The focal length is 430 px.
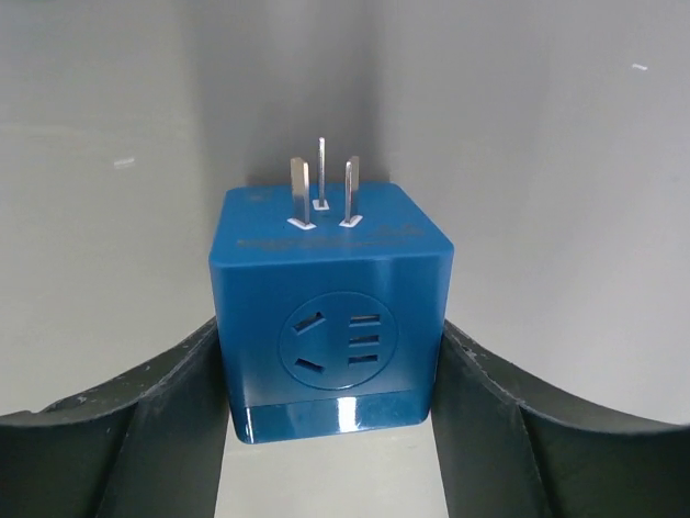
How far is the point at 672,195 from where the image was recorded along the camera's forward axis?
17.7 cm

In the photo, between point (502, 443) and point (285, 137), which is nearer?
point (502, 443)

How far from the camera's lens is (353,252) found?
10.2 centimetres

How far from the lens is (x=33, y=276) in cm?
15.7

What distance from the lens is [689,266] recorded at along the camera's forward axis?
19.5 centimetres

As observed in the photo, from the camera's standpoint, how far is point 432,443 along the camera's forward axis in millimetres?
227

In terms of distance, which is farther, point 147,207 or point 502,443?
point 147,207

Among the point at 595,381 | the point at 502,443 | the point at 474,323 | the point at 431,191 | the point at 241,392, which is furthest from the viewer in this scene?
the point at 595,381

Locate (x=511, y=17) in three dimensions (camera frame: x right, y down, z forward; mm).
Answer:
(54, -79, 139)

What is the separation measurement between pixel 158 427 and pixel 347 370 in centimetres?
4.9

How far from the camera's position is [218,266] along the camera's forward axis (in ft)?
0.317

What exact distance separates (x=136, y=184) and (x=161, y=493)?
10.4 cm

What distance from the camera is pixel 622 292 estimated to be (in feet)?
0.645

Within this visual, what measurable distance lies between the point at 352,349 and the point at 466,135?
0.299ft

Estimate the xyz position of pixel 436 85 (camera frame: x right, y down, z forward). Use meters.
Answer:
(0.031, -0.059, 0.146)

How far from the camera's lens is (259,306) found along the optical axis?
0.101 metres

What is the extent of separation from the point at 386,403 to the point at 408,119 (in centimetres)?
9.4
